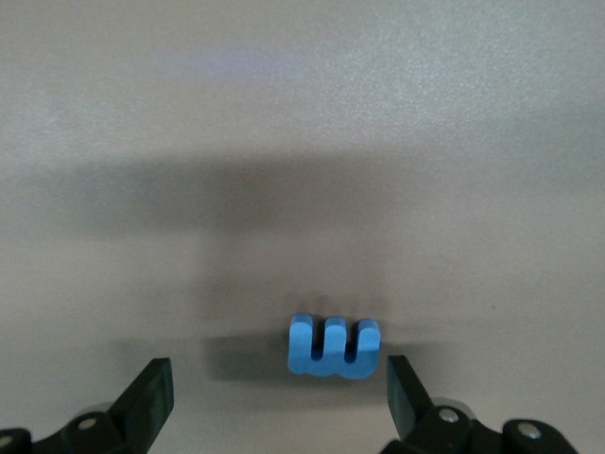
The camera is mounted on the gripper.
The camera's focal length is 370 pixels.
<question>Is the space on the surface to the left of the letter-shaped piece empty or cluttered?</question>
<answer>The surface to the left of the piece is empty.</answer>
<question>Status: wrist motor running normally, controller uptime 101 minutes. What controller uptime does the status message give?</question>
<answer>The controller uptime is given as 101 minutes.</answer>
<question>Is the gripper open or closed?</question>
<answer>It is open.</answer>
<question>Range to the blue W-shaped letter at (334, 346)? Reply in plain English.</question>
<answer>It's roughly 5.8 inches from the lens.</answer>
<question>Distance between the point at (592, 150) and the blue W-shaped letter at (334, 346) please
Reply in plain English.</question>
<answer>Just about 4.7 inches.</answer>
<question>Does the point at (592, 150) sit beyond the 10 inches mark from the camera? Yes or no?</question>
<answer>No</answer>
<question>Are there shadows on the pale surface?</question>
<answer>Yes, there are soft shadows on the surface.</answer>
